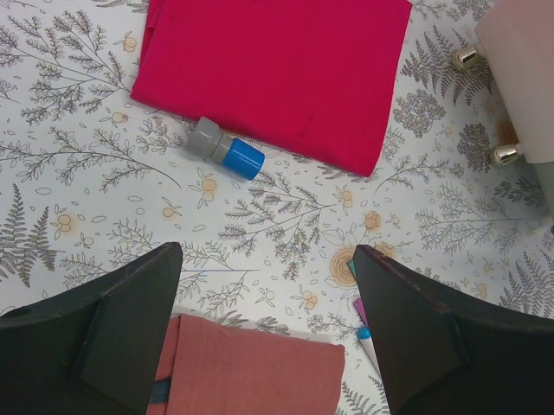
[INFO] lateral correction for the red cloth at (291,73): right
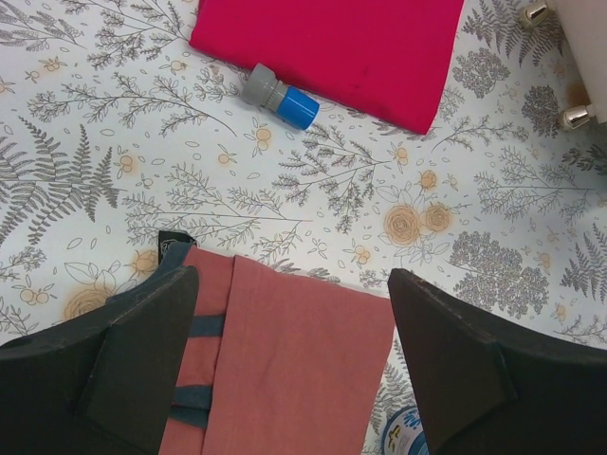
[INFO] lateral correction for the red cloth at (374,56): right
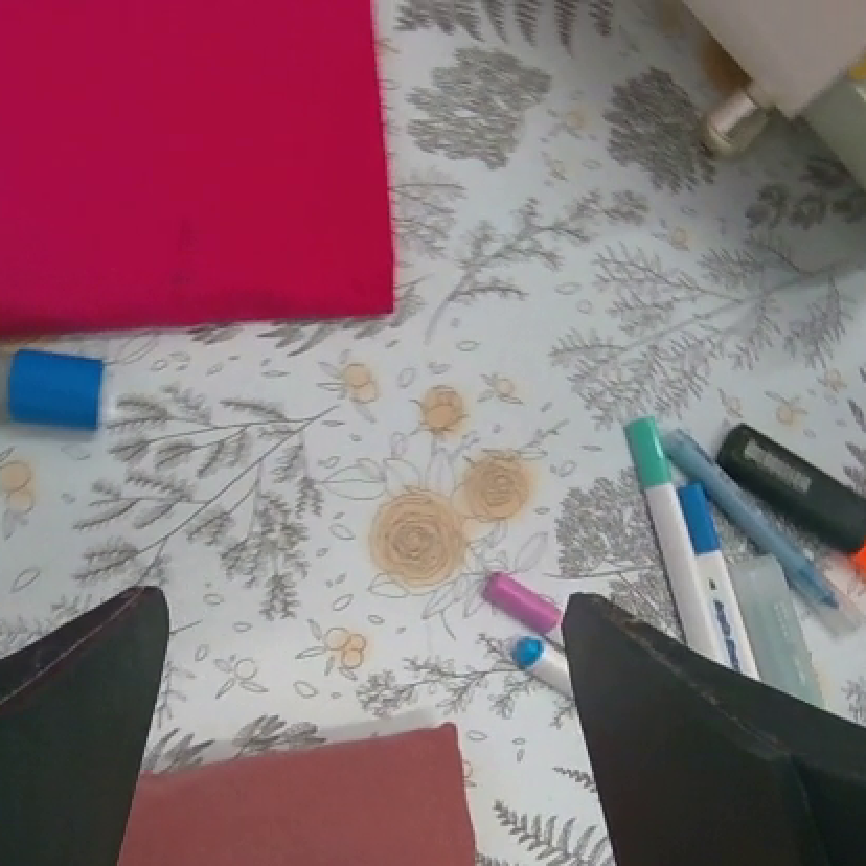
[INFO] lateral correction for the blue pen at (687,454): right
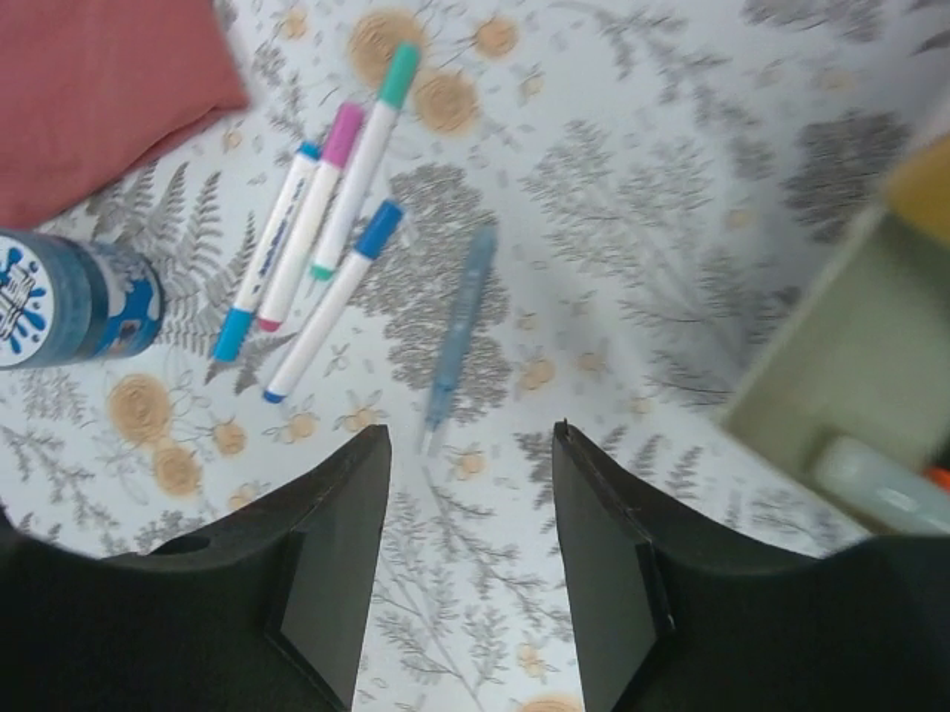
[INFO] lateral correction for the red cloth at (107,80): left
